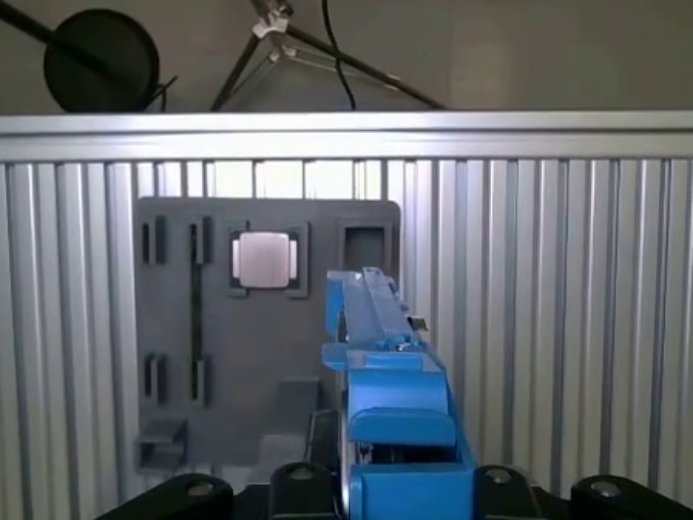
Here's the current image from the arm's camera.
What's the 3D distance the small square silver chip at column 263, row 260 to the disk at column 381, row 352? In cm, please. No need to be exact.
35 cm

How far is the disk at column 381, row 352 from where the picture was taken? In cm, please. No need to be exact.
12 cm

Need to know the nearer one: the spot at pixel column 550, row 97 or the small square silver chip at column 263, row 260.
the small square silver chip at column 263, row 260

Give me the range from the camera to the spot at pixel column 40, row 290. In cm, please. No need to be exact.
49 cm

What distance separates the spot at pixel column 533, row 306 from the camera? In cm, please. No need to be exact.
49 cm

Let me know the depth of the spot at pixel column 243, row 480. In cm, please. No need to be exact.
50 cm

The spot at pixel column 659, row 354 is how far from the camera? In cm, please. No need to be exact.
49 cm

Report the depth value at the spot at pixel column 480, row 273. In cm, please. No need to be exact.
48 cm

